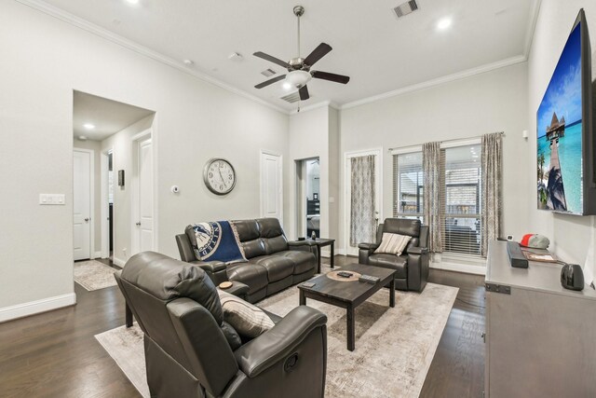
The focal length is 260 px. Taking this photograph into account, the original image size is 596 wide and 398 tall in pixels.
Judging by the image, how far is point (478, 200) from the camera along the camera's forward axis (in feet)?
14.6

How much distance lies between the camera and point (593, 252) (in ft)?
4.28

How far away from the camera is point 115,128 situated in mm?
4879

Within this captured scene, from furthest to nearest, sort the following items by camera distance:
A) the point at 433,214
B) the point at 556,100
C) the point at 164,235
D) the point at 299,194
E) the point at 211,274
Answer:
the point at 299,194
the point at 433,214
the point at 164,235
the point at 211,274
the point at 556,100

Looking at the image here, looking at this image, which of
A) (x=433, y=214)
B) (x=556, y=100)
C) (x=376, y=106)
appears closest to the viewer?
(x=556, y=100)

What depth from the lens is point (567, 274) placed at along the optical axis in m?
1.22

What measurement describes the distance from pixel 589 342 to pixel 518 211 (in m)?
3.74

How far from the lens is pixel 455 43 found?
3746 mm

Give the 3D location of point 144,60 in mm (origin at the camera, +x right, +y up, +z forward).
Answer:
(-2299, 2082, 3846)

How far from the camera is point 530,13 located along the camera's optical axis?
3152 mm

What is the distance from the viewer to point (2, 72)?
107 inches

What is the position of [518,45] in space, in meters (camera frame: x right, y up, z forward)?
(3.26, 2.27, 3.79)

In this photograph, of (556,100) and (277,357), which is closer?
(277,357)

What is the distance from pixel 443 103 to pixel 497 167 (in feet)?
4.94

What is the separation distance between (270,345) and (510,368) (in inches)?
47.9

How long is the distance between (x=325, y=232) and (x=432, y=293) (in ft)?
8.76

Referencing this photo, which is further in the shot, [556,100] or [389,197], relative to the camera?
[389,197]

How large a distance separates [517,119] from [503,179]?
965mm

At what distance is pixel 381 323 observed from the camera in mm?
2654

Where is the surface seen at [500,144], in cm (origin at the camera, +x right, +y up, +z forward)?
(333, 90, 422)

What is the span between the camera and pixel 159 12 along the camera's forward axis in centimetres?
311

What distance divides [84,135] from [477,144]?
7.71 meters

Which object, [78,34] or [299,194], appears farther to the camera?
[299,194]
